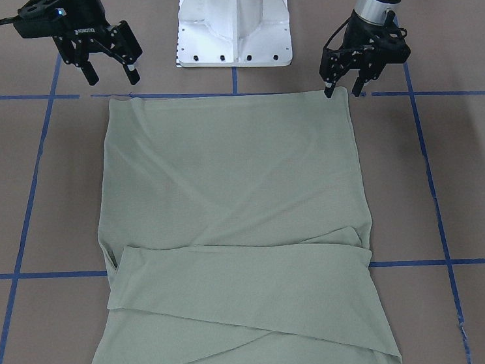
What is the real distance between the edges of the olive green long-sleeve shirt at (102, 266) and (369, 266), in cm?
48.4
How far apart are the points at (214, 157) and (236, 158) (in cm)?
4.5
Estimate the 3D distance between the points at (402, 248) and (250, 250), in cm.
29.3
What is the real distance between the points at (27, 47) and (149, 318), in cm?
69.8
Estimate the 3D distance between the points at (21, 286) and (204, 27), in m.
0.686
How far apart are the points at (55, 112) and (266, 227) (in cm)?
52.1
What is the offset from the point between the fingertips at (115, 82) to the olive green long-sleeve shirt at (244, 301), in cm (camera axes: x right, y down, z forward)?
23.0, 39.0, -0.1
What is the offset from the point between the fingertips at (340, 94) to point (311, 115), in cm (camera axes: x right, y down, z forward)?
-5.9, 3.9, 2.0
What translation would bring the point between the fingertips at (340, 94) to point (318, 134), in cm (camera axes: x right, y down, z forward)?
-4.8, 8.5, -0.2
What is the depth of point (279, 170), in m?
0.920
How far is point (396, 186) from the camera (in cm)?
92.1
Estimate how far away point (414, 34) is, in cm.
110.4
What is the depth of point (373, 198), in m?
0.911
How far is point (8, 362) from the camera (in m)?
0.750
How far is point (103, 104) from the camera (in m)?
0.969
